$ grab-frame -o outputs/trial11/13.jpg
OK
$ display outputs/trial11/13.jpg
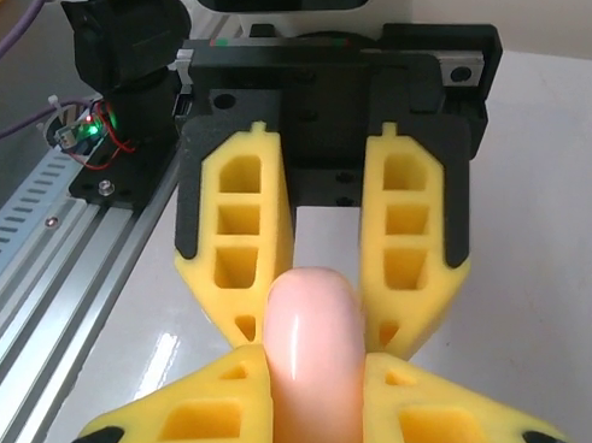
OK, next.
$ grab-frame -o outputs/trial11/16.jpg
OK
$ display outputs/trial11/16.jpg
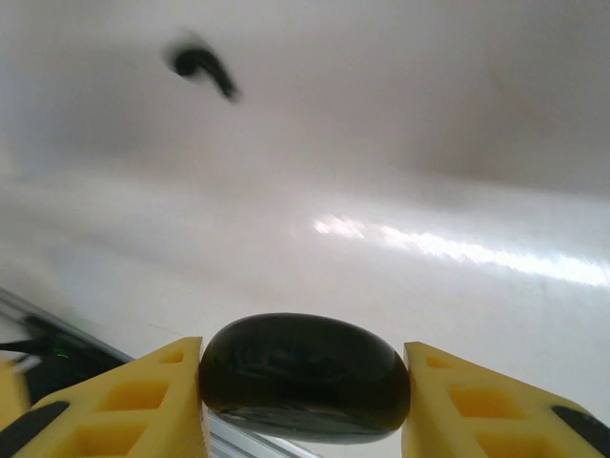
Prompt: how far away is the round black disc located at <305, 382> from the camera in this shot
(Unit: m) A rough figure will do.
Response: 0.07 meters

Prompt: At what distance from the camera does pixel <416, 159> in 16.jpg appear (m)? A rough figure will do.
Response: 0.14 meters

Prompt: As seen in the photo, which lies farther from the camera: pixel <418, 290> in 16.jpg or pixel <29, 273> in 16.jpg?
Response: pixel <29, 273> in 16.jpg

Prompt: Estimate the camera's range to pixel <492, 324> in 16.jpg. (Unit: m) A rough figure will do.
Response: 0.15 meters

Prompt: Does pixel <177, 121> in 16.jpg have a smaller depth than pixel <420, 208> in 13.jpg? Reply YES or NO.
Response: NO

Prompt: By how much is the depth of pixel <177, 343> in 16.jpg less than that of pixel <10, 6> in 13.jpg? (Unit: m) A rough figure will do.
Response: 0.57 meters

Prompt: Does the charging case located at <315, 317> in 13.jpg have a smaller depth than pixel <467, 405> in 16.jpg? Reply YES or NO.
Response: NO

